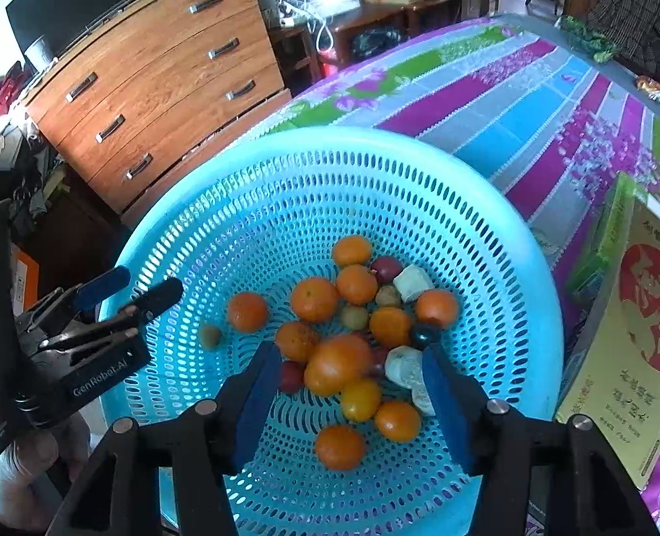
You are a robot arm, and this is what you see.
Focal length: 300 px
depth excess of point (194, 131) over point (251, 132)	445 millimetres
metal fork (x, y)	not visible
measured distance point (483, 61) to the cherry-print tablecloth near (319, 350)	not in the image
